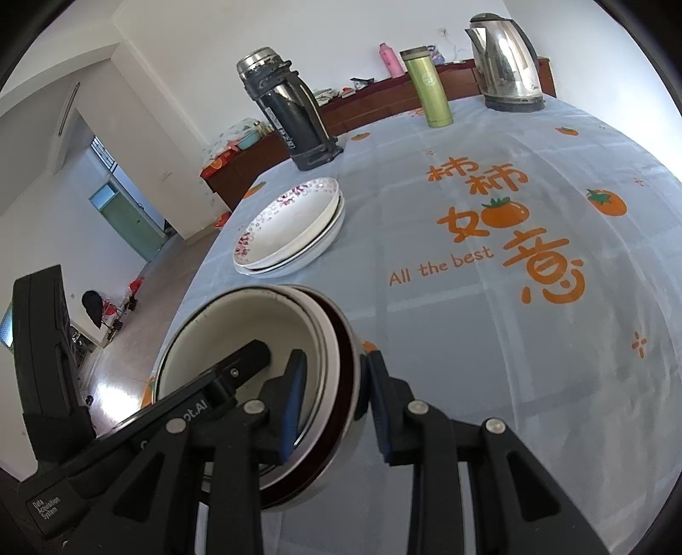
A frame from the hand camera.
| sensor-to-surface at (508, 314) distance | 16.7 cm |
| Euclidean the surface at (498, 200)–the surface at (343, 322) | 25.3 cm |
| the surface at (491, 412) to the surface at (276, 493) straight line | 13.8 cm |
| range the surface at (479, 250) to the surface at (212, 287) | 41.3 cm |
